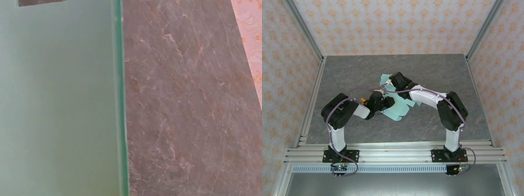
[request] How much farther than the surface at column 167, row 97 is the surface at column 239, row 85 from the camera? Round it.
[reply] about 13cm
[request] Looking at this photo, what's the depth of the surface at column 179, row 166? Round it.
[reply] about 31cm
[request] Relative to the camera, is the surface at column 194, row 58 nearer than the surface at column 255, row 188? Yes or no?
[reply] yes
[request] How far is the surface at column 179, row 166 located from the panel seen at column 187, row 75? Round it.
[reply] about 10cm
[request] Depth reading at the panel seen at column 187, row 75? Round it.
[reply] about 32cm
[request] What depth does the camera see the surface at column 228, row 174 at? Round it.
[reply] about 40cm
